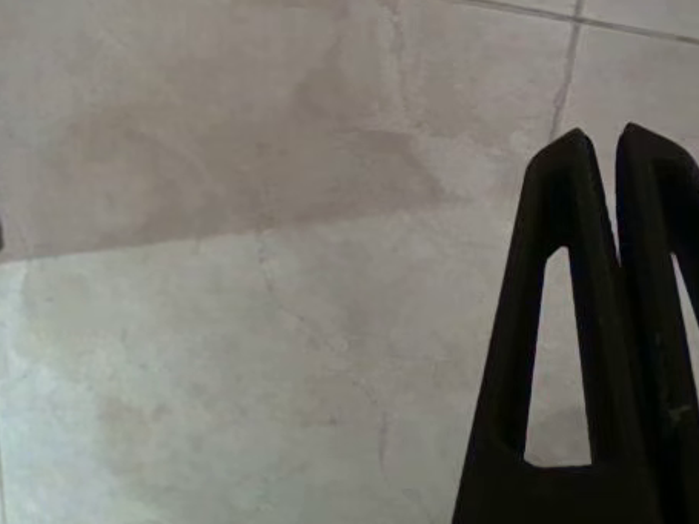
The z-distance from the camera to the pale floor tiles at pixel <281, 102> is 52.6 cm.
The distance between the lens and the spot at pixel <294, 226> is 56.0 cm.
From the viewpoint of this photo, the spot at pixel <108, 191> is 57.6 cm away.
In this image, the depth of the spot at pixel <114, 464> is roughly 66.9 cm.
